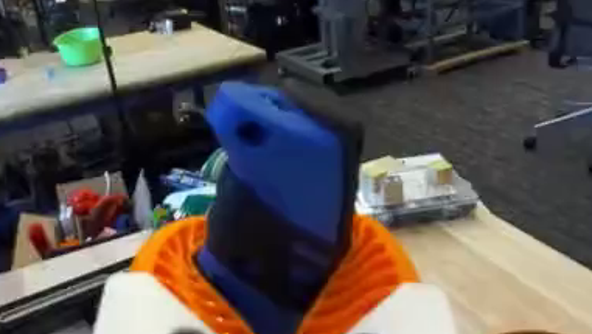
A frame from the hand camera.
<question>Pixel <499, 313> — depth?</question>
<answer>69.1 cm.</answer>
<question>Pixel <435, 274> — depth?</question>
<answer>76.8 cm.</answer>
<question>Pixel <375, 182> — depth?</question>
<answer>89.6 cm.</answer>
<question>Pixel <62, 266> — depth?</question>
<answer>80.1 cm.</answer>
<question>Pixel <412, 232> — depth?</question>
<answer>86.2 cm.</answer>
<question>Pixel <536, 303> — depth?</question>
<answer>70.2 cm.</answer>
